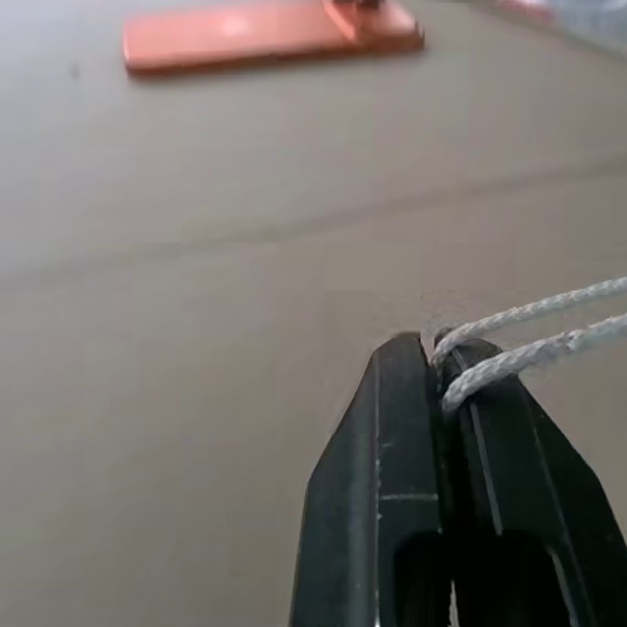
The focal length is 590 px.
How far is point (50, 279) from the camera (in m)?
0.214
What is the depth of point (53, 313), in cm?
19.9
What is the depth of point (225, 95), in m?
0.328
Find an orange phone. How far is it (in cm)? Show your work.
Position in the image: (344, 23)
Opposite edges: (122, 42), (412, 18)
Apparent span = sqrt((412 - 122)^2 + (42 - 18)^2) = 291 px
True span ≈ 17.8 cm
Distance from the camera = focal length * true span / apparent span = 590 * 17.8 / 291 = 36.1 cm
